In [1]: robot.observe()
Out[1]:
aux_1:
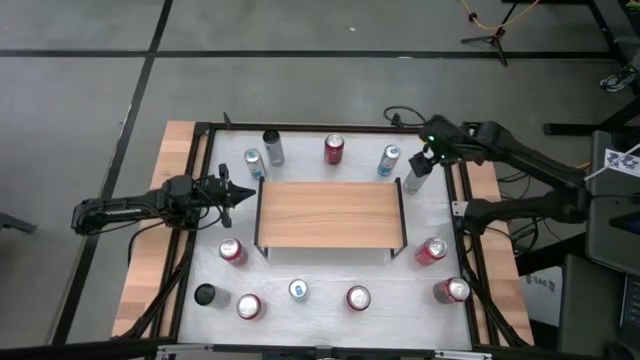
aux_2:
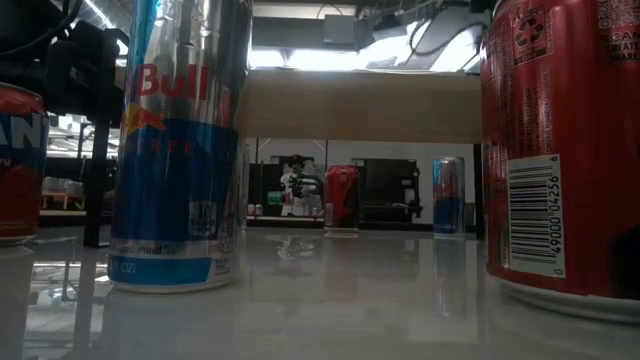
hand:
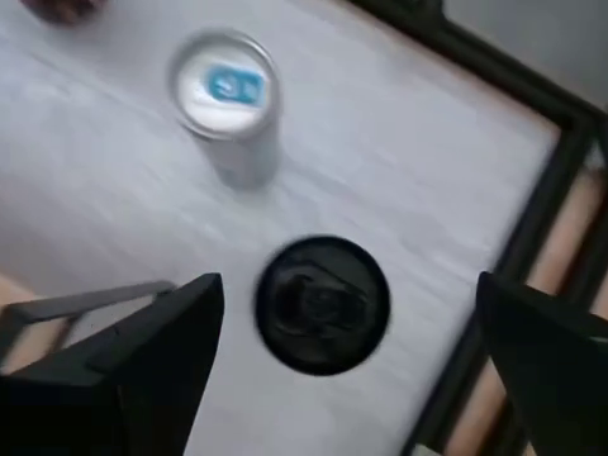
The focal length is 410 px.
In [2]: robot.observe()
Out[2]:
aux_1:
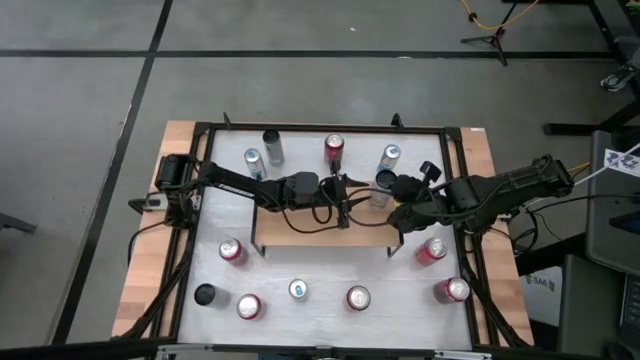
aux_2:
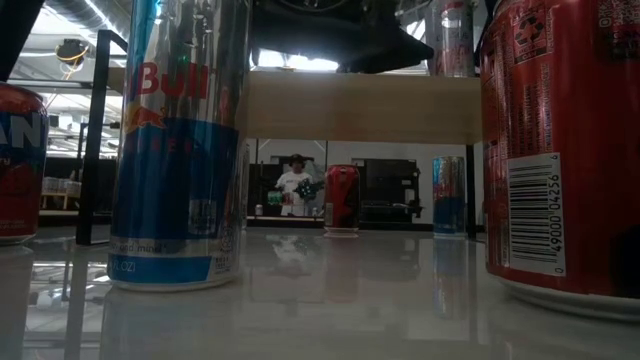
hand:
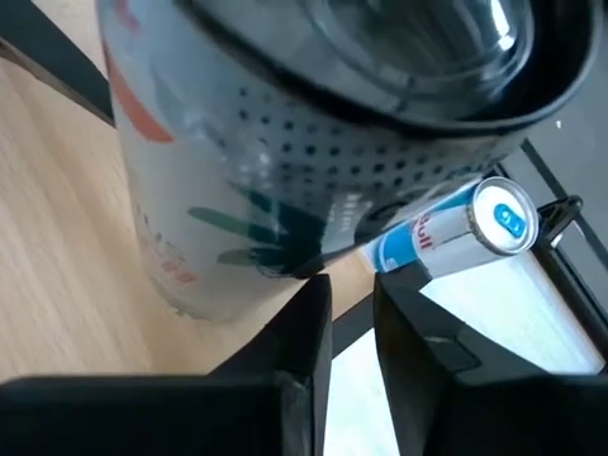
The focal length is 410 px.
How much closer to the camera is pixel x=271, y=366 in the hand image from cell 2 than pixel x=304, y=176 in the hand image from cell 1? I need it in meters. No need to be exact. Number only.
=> 0.27
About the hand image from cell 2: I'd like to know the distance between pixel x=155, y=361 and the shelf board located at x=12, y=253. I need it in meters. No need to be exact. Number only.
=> 0.07
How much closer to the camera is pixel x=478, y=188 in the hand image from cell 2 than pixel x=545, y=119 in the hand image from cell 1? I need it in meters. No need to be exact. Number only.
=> 0.07
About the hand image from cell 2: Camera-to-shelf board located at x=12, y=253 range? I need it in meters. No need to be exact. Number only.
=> 0.16
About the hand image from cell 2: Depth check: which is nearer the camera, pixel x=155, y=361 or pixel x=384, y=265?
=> pixel x=155, y=361
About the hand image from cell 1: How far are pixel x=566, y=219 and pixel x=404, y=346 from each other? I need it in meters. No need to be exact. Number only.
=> 0.17
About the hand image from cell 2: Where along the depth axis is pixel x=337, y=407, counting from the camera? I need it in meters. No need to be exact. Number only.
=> 0.33
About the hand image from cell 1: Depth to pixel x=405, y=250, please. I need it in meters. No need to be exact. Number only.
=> 0.33
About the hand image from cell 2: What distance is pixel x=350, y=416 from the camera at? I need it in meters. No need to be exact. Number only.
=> 0.33
